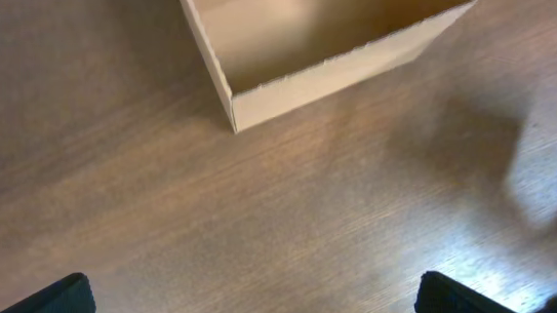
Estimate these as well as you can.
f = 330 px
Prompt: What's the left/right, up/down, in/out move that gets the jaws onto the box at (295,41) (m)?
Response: 0.037 metres right, 0.042 metres up, 0.287 metres forward.

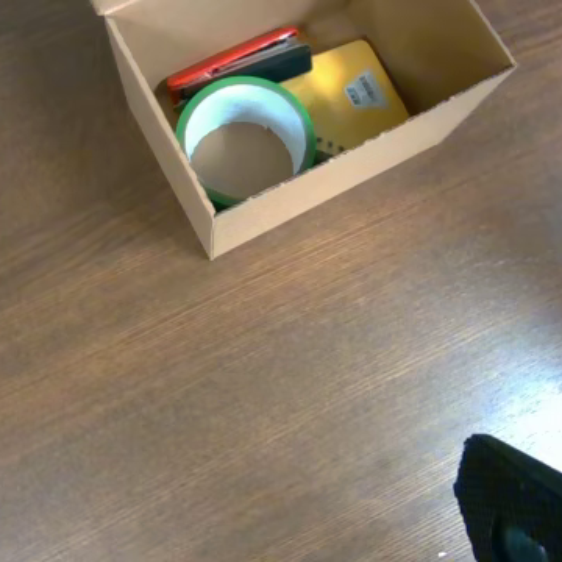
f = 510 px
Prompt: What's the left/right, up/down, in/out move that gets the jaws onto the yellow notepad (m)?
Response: 0.092 metres right, 0.034 metres up, 0.312 metres forward.

